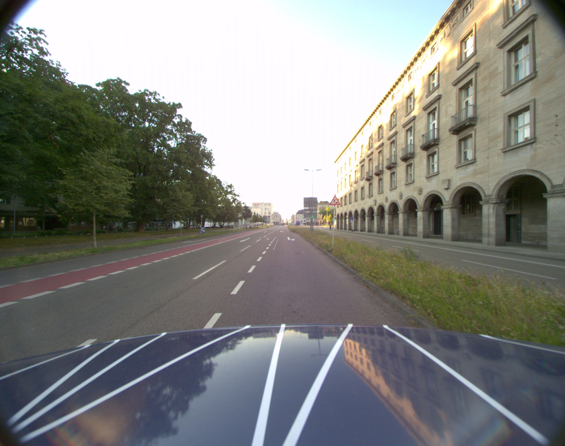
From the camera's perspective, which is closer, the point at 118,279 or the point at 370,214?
the point at 118,279

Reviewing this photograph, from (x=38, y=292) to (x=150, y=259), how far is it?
199 inches

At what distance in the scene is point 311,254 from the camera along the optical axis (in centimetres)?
1065

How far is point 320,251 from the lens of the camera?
10621 millimetres

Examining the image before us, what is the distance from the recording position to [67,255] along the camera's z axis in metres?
11.2

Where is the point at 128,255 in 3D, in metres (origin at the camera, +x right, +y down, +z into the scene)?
(-9.29, 1.82, 11.92)

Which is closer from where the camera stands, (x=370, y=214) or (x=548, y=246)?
(x=548, y=246)

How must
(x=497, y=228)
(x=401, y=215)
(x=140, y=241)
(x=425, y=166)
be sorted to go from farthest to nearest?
1. (x=401, y=215)
2. (x=425, y=166)
3. (x=140, y=241)
4. (x=497, y=228)

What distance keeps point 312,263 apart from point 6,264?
13.6 metres

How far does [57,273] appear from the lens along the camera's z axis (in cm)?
746

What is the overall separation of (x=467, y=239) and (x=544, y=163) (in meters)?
10.2

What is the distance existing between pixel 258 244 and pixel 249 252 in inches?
177

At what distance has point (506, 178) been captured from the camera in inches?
516

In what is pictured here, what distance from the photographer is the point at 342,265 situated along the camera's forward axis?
7.00 metres

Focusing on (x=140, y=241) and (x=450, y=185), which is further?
(x=140, y=241)

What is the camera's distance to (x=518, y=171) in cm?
1247

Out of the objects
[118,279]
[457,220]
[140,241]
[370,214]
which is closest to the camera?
[118,279]

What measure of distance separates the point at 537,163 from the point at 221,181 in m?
57.5

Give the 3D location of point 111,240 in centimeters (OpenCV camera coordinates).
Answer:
(-1634, 145, 1878)

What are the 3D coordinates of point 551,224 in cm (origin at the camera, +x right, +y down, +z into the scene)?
(1478, -6, 1094)

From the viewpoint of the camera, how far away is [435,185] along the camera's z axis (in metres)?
19.4

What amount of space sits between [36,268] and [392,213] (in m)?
33.1

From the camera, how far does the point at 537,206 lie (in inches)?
564
